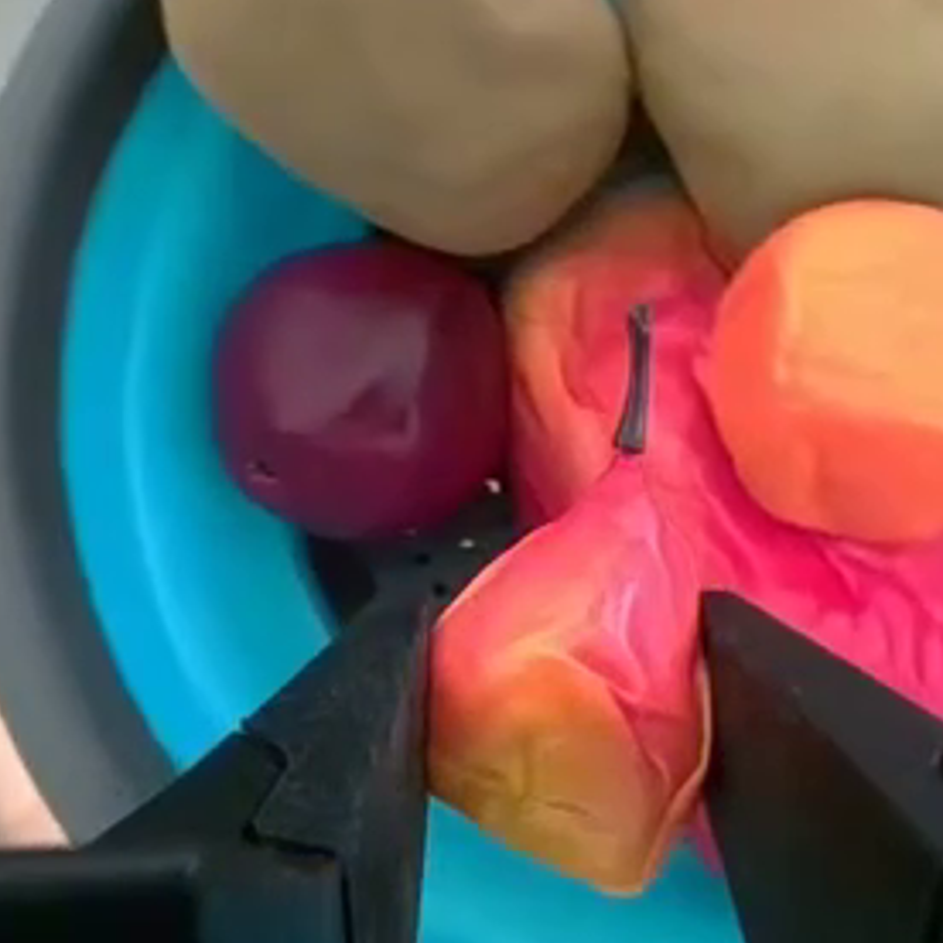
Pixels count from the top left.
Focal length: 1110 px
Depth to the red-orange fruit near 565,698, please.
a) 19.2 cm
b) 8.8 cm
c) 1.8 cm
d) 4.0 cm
b
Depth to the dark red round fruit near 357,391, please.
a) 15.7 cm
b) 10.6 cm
a
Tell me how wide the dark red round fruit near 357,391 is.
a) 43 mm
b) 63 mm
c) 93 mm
a
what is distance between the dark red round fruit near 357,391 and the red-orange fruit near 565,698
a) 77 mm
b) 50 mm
a
